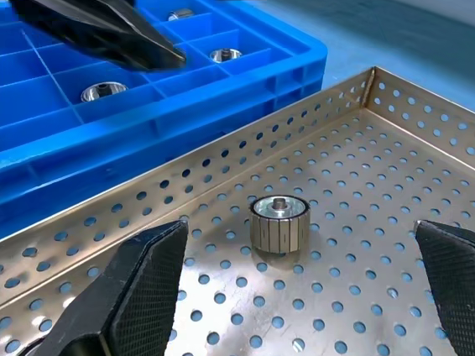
Operator: In this image, is the metal roller seen at (279, 217) narrower than 3 inches? Return JSON.
Robot: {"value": true}
